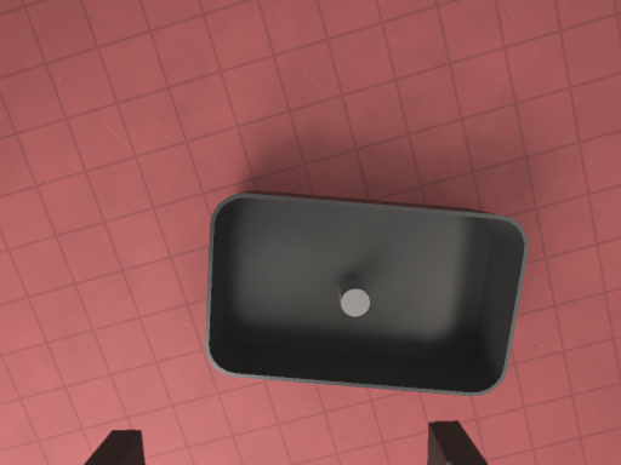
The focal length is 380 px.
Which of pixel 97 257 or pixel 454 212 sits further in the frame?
pixel 97 257

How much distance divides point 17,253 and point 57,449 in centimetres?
23.6

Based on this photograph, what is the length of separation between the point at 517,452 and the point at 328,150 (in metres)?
0.410

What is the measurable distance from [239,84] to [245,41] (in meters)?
0.041

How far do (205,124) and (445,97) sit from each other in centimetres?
24.4

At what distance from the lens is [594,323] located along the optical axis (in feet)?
1.359

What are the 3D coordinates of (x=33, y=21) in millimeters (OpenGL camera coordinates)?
(-272, 208, -370)

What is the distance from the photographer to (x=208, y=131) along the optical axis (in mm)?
385

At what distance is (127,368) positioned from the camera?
1.397ft

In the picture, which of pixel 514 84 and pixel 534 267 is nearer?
pixel 514 84

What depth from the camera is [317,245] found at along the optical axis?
40.0 cm

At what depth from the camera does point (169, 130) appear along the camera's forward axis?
1.264 feet

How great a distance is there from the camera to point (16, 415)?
435 mm

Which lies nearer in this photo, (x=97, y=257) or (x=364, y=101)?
(x=364, y=101)

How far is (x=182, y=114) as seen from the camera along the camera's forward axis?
383 mm

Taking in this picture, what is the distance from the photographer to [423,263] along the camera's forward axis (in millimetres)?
402

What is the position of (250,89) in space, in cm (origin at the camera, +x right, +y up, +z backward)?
(-6.0, 14.4, -37.9)
